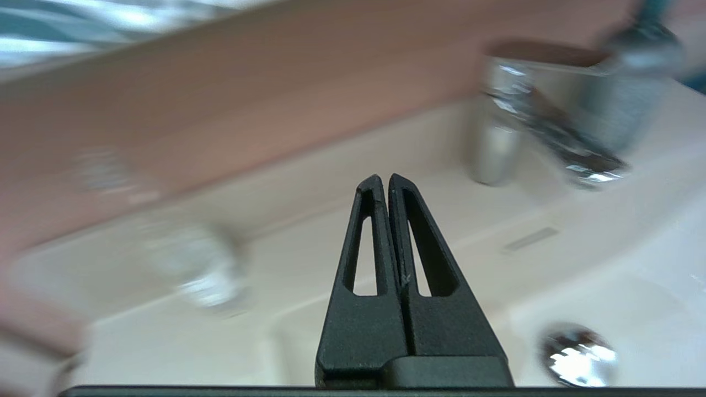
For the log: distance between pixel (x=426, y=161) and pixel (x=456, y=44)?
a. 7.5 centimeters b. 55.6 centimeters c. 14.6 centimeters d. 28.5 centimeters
c. 14.6 centimeters
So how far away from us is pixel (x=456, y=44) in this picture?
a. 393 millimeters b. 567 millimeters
a. 393 millimeters
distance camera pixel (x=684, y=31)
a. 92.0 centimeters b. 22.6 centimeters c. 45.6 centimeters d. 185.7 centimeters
c. 45.6 centimeters
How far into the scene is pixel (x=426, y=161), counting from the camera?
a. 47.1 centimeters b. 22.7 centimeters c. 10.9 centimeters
a. 47.1 centimeters
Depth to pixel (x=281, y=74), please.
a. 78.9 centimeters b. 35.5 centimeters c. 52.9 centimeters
b. 35.5 centimeters
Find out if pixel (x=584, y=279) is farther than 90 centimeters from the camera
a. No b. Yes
a. No
